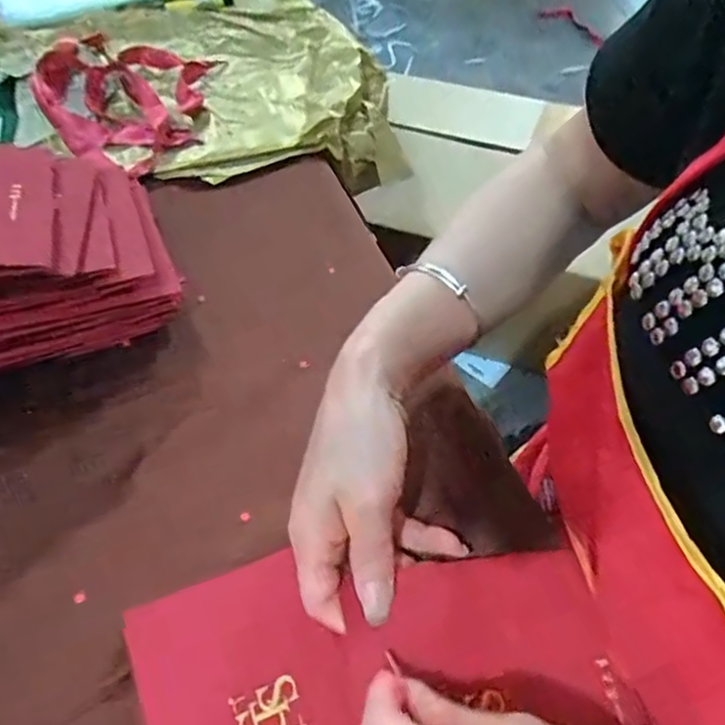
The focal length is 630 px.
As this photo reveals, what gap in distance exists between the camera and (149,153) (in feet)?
1.768

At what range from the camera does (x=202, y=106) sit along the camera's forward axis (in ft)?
1.902

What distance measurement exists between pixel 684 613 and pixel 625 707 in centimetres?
10.3

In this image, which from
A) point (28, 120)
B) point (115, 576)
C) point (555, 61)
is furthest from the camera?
point (555, 61)

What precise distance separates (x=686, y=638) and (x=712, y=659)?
12mm

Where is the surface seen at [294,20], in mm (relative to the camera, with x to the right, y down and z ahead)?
(-70, -354, 651)

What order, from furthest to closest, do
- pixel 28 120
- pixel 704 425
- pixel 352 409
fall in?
1. pixel 28 120
2. pixel 352 409
3. pixel 704 425

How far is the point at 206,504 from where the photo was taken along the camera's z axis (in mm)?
352

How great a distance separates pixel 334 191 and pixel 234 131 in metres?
0.106

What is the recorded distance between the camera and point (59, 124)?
0.555 m

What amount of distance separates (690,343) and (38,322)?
0.363 meters

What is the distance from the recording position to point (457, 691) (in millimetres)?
283

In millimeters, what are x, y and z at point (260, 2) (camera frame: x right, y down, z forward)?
(-112, -395, 692)

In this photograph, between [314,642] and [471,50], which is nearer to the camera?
[314,642]

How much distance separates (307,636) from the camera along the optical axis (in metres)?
0.306

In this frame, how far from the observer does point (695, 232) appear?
18.3cm

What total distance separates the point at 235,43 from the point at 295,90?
0.348 feet

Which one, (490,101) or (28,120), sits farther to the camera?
(490,101)

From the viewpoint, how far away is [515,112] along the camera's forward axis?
1061mm

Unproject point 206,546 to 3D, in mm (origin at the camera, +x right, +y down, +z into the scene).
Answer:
(-85, 100, 343)

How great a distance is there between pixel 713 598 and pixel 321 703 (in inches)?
7.28

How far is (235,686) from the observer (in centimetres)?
29.3

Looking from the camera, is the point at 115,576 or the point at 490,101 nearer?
the point at 115,576
